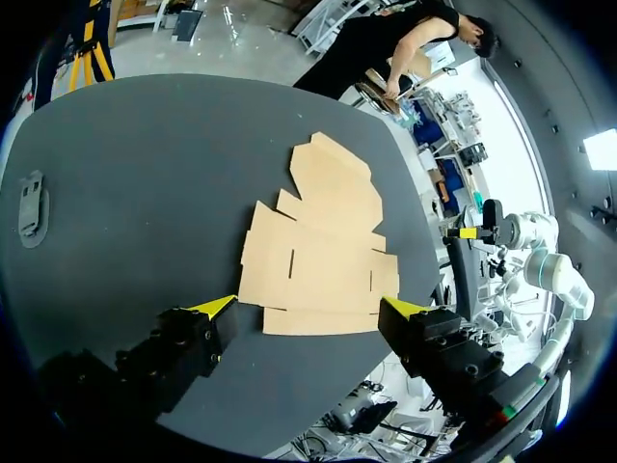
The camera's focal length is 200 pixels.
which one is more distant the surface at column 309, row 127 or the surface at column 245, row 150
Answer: surface at column 309, row 127
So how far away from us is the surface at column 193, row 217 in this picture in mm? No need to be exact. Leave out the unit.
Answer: 228
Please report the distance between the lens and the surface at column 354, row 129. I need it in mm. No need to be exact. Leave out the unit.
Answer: 530
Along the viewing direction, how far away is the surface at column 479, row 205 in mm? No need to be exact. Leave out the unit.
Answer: 3049
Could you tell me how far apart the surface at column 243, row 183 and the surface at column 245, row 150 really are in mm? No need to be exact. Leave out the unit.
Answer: 60
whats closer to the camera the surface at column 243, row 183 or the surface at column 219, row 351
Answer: surface at column 219, row 351
